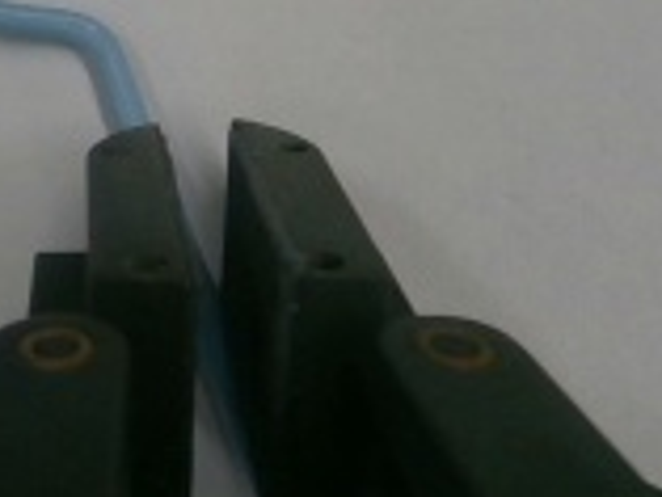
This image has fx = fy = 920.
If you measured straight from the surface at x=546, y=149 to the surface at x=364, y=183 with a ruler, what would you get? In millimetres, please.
23 mm.

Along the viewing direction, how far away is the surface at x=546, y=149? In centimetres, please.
12.2 cm.

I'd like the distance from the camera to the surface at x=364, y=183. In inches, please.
4.6 in.

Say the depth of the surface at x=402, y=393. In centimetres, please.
6.8 cm.

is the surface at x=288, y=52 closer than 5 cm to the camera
No.

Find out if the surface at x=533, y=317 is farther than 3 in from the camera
Yes.

